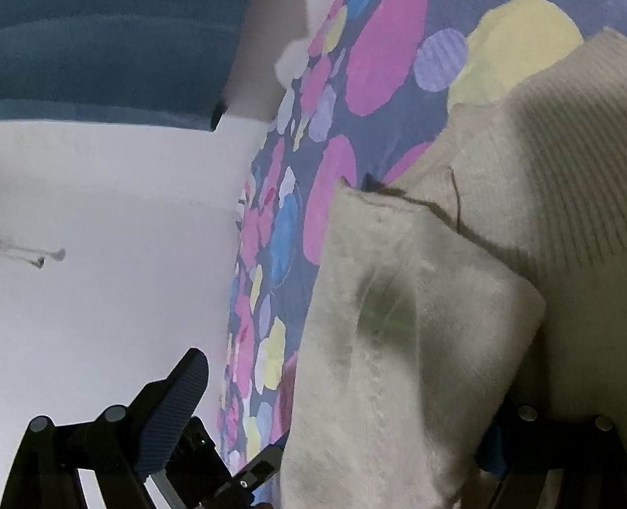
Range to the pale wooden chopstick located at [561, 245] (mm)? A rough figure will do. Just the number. not in this picture
So how far away from us is the white wall located at [99, 245] in this picture (mm)? A rough figure will do. Just the number. 1029
